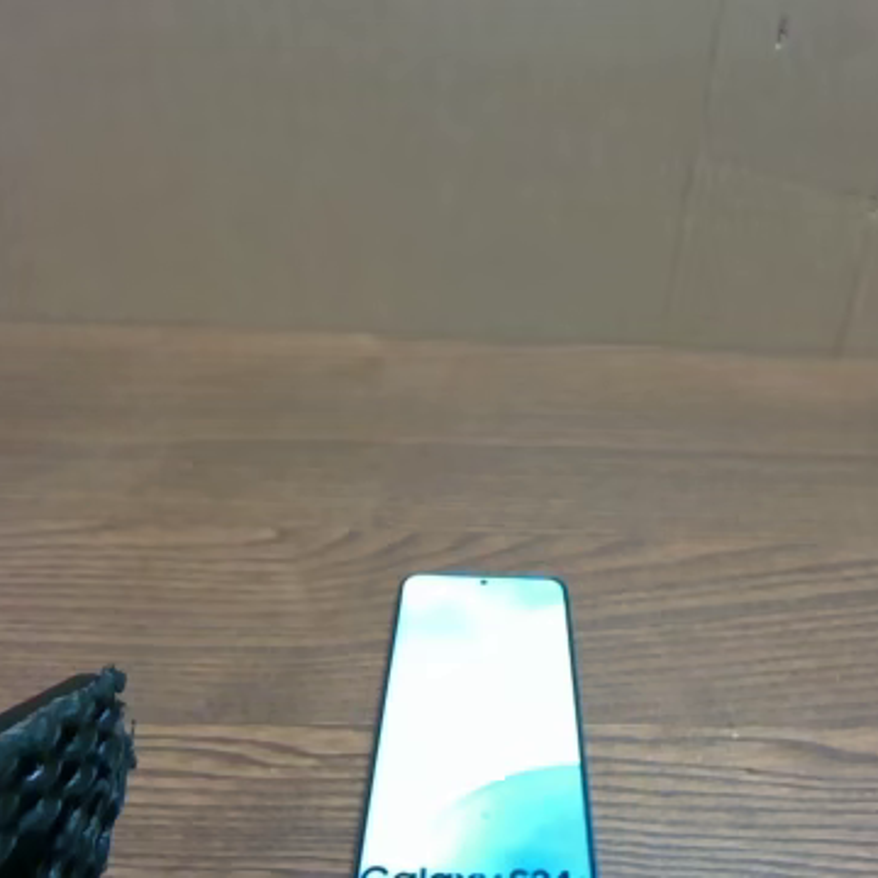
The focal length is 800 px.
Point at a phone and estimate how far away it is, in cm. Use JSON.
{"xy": [481, 803], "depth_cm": 26.1}
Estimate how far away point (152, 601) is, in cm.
34.3
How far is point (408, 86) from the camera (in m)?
0.524
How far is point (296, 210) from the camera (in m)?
0.561
